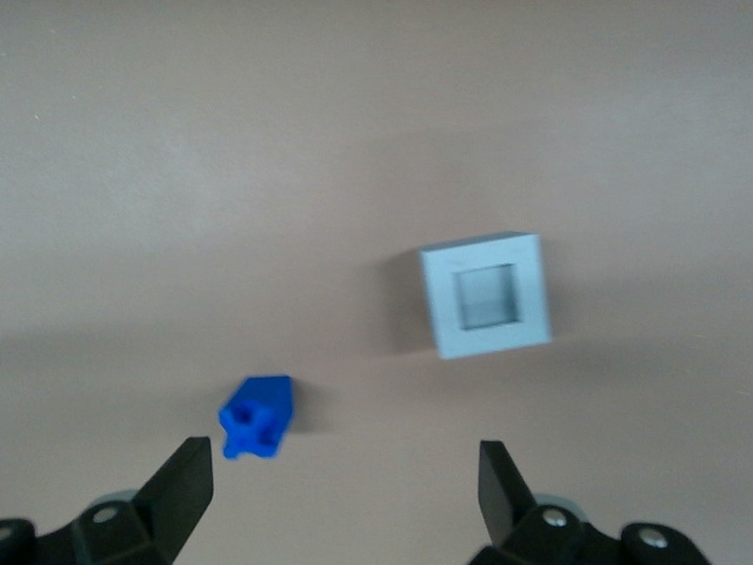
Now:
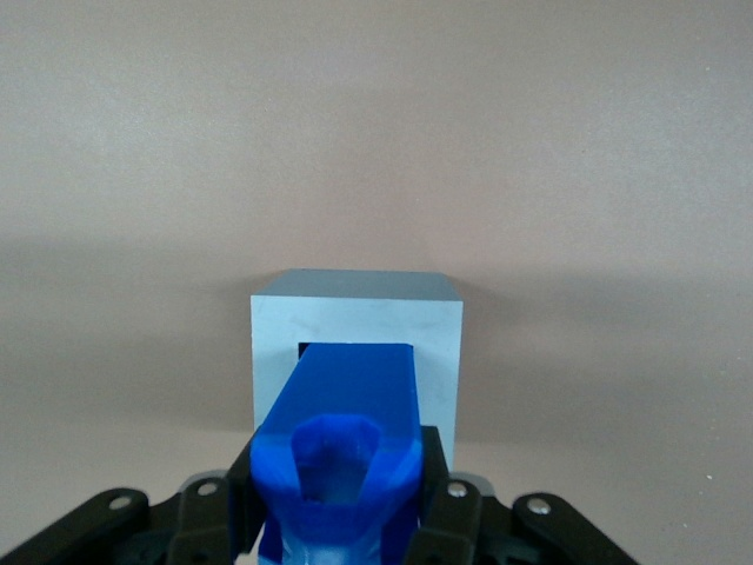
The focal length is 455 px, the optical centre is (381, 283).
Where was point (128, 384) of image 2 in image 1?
[329, 333]
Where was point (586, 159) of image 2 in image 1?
[592, 150]
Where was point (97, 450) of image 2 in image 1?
[313, 380]
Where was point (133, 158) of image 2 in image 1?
[322, 191]
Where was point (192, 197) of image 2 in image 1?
[359, 209]
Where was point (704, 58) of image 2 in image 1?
[652, 80]
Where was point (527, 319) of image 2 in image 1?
[573, 253]
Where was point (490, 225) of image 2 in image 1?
[541, 198]
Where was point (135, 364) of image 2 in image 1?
[333, 319]
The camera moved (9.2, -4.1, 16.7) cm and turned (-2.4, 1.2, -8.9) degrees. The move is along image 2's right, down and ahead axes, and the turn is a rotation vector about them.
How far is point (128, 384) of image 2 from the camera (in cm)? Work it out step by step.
Match in image 1: (329, 333)
Lens distortion: small
With the camera's turn undone = (329, 333) rotated by (2.4, -1.2, 8.9) degrees = (314, 305)
Parallax in x = 314 - 128 = 186 px
Pixels from centre = 314 - 381 = -67 px
Depth = (focal length * move right - pixels from centre * move ahead) / parallax = (455 * 9.2 - (-67) * 16.7) / 186 = (4186 - (-1118.9)) / 186 = 5304.9 / 186 = 28.5 cm
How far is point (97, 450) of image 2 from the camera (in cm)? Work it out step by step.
Match in image 1: (313, 380)
Lens distortion: small
With the camera's turn undone = (313, 380) rotated by (2.4, -1.2, 8.9) degrees = (291, 348)
Parallax in x = 291 - 97 = 194 px
Pixels from centre = 291 - 381 = -90 px
Depth = (focal length * move right - pixels from centre * move ahead) / parallax = (455 * 9.2 - (-90) * 16.7) / 194 = (4186 - (-1503)) / 194 = 5689 / 194 = 29.3 cm
